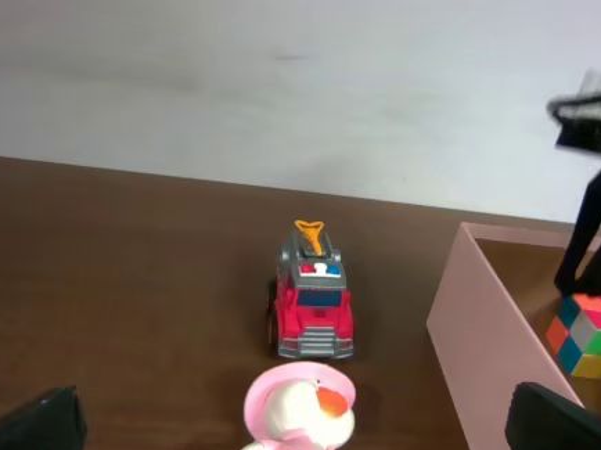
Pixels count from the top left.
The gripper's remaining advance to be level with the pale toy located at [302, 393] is 120 mm.
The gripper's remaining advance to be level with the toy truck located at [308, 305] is 198 mm.
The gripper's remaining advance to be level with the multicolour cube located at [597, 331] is 208 mm.
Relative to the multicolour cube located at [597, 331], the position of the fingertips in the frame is lower.
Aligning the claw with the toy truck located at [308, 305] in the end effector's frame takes 7 mm to the right and 103 mm down.
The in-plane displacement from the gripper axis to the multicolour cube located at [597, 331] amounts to 228 mm to the right and 133 mm down.
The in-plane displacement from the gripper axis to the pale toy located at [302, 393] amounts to 3 mm to the right and 111 mm down.
